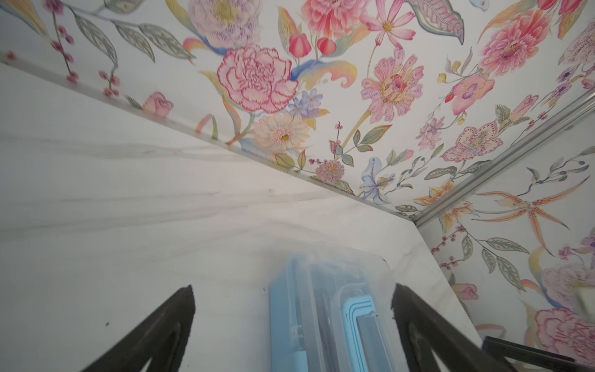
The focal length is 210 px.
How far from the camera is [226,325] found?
26.6 cm

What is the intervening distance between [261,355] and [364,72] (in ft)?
1.647

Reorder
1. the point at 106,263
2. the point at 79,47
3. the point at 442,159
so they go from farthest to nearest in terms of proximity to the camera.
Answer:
1. the point at 442,159
2. the point at 79,47
3. the point at 106,263

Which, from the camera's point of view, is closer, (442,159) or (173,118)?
(173,118)

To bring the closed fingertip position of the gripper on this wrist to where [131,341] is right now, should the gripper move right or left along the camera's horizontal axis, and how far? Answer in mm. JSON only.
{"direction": "left", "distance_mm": 49}

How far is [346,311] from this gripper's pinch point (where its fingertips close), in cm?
16.2

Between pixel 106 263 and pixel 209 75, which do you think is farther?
pixel 209 75

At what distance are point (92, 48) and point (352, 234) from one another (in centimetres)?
63.5

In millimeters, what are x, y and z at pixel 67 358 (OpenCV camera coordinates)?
(-204, 149, 187)

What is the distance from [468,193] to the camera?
717 mm

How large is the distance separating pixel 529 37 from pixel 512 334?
2.211 ft

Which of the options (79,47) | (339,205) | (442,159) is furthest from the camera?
(442,159)

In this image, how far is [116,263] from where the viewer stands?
247 millimetres

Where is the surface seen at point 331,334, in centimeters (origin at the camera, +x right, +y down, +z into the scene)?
(3.9, 15.3, 22.2)

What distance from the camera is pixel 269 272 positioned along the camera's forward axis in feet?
1.126

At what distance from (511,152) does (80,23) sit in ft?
3.535

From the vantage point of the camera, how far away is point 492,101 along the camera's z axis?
0.529 meters

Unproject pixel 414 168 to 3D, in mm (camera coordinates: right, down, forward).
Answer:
(375, -37, 655)

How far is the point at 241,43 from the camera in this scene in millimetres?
391

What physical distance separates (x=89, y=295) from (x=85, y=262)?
0.036m

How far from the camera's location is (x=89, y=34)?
1.172 ft

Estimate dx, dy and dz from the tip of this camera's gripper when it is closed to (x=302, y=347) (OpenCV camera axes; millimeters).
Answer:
(9, 114, 127)

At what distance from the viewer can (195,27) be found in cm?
36.7

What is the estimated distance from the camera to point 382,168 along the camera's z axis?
0.642m

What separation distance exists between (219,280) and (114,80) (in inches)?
16.33

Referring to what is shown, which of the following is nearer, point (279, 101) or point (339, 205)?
point (279, 101)

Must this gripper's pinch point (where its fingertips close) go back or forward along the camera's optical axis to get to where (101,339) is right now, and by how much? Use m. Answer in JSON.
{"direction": "forward", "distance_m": 0.110}
